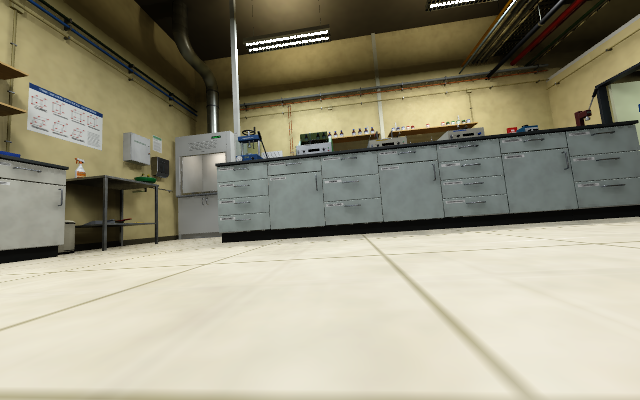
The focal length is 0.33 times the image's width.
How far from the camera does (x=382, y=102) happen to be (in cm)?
513.5

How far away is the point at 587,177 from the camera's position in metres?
2.181

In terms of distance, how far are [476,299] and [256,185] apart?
237.6 centimetres

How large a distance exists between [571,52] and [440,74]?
2598 mm

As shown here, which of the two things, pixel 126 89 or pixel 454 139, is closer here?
pixel 454 139

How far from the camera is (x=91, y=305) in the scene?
22.04 inches

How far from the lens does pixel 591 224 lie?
67.83 inches

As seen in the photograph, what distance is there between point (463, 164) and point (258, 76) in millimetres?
5074

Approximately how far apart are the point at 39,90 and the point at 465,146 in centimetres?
484.4

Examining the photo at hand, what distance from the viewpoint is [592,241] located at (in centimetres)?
97.1

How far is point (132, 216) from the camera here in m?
3.776

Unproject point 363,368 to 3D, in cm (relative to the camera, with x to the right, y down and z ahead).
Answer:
(4.8, 18.5, 25.3)

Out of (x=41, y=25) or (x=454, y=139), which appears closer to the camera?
(x=454, y=139)

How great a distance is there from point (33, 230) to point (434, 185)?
3775mm

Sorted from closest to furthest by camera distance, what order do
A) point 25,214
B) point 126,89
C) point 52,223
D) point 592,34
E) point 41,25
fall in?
point 25,214 < point 52,223 < point 41,25 < point 126,89 < point 592,34

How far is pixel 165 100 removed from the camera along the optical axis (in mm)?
4609

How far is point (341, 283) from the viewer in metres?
0.599

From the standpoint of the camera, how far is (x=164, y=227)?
173.90 inches

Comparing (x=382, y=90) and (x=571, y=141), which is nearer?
(x=571, y=141)

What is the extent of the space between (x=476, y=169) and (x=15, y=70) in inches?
185.70

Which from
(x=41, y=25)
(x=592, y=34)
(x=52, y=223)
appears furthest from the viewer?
(x=592, y=34)

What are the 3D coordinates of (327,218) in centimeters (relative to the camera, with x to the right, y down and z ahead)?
(7.9, 19.6, 243.4)

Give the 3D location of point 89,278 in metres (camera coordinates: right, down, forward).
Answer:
(-0.934, 0.318, 0.933)
